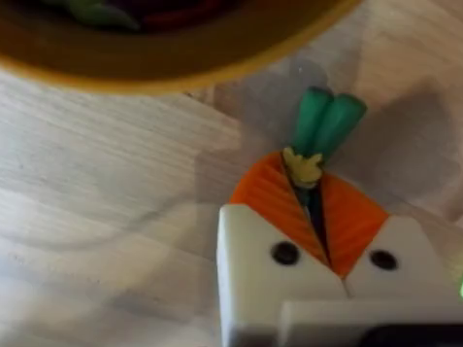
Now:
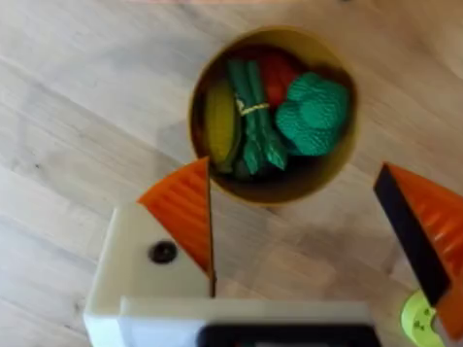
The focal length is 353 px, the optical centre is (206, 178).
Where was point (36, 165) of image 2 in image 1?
out of view
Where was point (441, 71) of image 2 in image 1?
out of view
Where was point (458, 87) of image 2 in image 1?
out of view
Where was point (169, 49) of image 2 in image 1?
out of view
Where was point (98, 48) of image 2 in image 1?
out of view
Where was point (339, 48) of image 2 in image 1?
out of view
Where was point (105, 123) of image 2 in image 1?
out of view
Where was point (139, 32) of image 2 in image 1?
out of view
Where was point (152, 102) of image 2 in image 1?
out of view
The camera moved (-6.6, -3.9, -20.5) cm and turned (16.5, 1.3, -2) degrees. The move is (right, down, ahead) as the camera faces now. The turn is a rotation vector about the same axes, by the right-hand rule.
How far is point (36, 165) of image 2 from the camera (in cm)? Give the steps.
Same point in image 1: out of view, so can't triangulate
Depth by eye ≈ 37.3 cm
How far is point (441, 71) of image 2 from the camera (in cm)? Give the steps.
Same point in image 1: out of view, so can't triangulate
Depth by eye ≈ 39.6 cm
